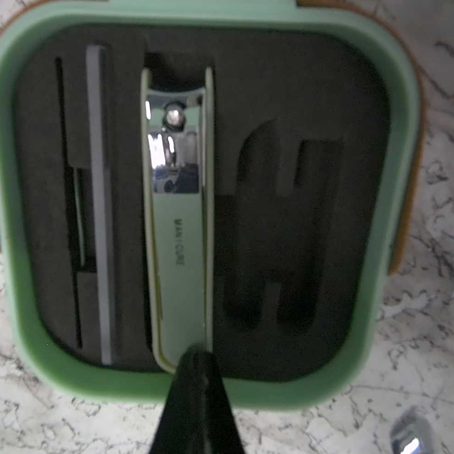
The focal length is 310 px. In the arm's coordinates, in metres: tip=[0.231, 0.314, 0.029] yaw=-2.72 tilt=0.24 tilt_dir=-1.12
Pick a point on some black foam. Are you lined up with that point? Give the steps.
Black foam: pixel (359, 170)
Spot straight below the gripper: (201, 333)
Error right in the image ≈ 0.043 m
Error up in the image ≈ 0.060 m
Image right, in the arm's axes = (cos(yaw), sin(yaw)) = (cos(-2.72), sin(-2.72)) = (-0.912, -0.409)
Image up, in the arm's axes = (-sin(yaw), cos(yaw)) = (0.409, -0.912)
Move = error right × image right + error up × image up = 0.043 × (-0.912, -0.409) + 0.060 × (0.409, -0.912) = (-0.015, -0.072) m
Goal = tip + move = (0.231, 0.314) + (-0.015, -0.072) = (0.216, 0.242) m
Length of the move = √((-0.015)² + (-0.072)²) = 0.074 m
Lined up (within 0.02 m)? 0.074 ≥ 0.02, so no
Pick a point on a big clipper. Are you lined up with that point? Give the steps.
Big clipper: pixel (181, 241)
Spot straight below the gripper: (201, 333)
Error right in the image ≈ -0.006 m
Error up in the image ≈ 0.041 m
Image right, in the arm's axes = (cos(yaw), sin(yaw)) = (cos(-2.72), sin(-2.72)) = (-0.912, -0.409)
Image up, in the arm's axes = (-sin(yaw), cos(yaw)) = (0.409, -0.912)
Move = error right × image right + error up × image up = -0.006 × (-0.912, -0.409) + 0.041 × (0.409, -0.912) = (0.022, -0.035) m
Goal = tip + move = (0.231, 0.314) + (0.022, -0.035) = (0.253, 0.279) m
Length of the move = √(0.022² + (-0.035)²) = 0.041 m
Lined up (within 0.02 m)? 0.041 ≥ 0.02, so no
